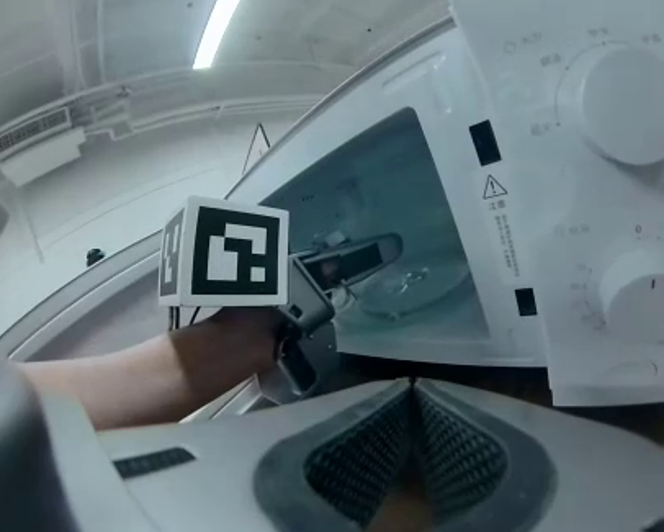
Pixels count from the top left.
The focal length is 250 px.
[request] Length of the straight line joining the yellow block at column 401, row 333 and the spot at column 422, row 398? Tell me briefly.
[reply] I don't see any yellow block in this image.
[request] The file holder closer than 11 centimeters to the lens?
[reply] I can't tell, because I don't see any file holder.
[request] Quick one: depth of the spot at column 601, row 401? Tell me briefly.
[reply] Somewhere near 8.0 centimeters.
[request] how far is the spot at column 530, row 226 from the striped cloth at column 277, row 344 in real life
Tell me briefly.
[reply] I can't find the striped cloth in this picture.
